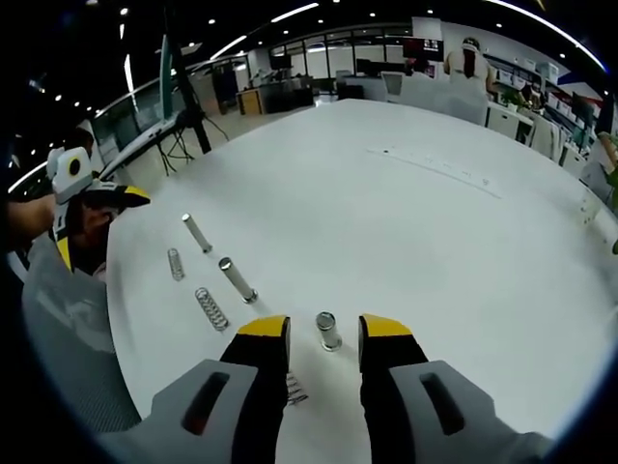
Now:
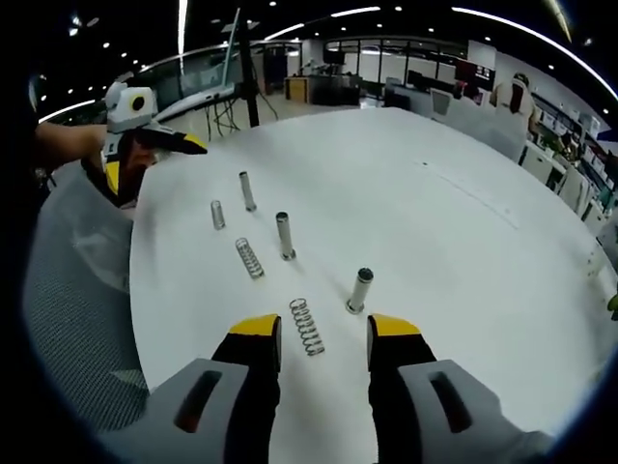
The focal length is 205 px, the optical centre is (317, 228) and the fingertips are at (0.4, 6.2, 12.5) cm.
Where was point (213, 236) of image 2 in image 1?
[175, 289]
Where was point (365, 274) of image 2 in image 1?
[325, 319]
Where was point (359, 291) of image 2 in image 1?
[326, 336]
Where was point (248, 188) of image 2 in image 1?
[198, 231]
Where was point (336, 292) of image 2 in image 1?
[308, 329]
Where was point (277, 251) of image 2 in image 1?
[239, 295]
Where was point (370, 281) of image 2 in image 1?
[332, 326]
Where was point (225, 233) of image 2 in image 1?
[185, 284]
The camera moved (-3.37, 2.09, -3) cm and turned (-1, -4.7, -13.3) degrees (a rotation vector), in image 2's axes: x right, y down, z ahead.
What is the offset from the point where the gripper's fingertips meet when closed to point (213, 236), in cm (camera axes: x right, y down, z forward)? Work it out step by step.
In image 1: (175, 289)
Lens distortion: too large to triangulate
Estimated depth ≈ 25.0 cm
Right of the camera ≈ -13.8 cm
Down from the camera ≈ 1.1 cm
From the fingertips = (right, down, depth) − fingertips = (-13.8, 1.1, 25.0) − (0.4, 6.2, 12.5) = (-14.2, -5.1, 12.5) cm
Would the fingertips close on that exact spot? no
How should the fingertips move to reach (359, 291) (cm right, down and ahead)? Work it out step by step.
In image 1: (326, 336)
Lens distortion: too large to triangulate
Estimated depth ≈ 15.2 cm
Right of the camera ≈ 3.3 cm
Down from the camera ≈ 4.9 cm
From the fingertips = (right, down, depth) − fingertips = (3.3, 4.9, 15.2) − (0.4, 6.2, 12.5) = (2.9, -1.3, 2.7) cm
Would the fingertips close on that exact spot? no
